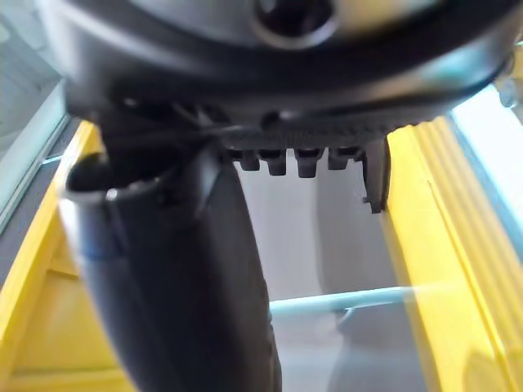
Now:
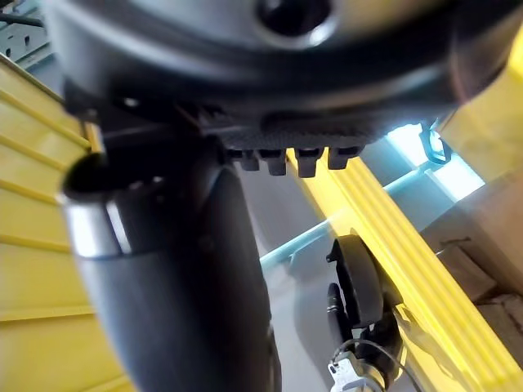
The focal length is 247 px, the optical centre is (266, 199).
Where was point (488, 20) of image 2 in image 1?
on the gripper
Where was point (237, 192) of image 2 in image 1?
on the gripper
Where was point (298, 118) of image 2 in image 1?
on the gripper
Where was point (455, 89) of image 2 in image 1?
moved
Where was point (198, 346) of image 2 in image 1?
on the gripper
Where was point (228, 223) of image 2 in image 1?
on the gripper
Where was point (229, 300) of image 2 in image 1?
on the gripper
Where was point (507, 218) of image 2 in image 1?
out of view
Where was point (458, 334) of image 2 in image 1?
out of view
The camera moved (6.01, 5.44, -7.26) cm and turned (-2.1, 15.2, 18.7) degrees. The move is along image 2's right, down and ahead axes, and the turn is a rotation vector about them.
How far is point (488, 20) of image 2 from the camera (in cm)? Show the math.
In image 1: it moves with the camera, so can't triangulate
Estimated depth ≈ 4.5 cm
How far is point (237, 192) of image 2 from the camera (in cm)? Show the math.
In image 1: it moves with the camera, so can't triangulate
Estimated depth ≈ 6.7 cm
